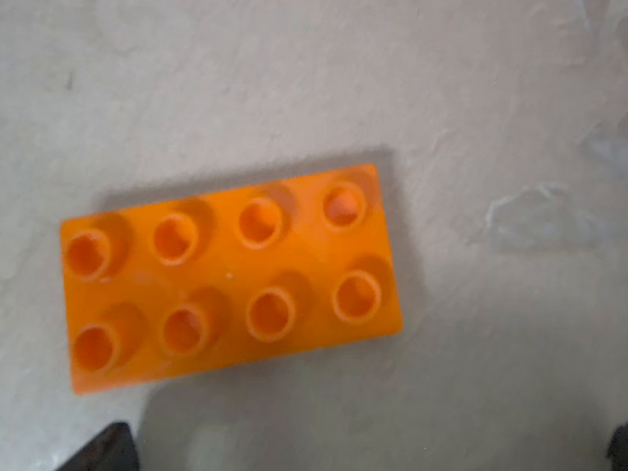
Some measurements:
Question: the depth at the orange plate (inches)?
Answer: 4 in

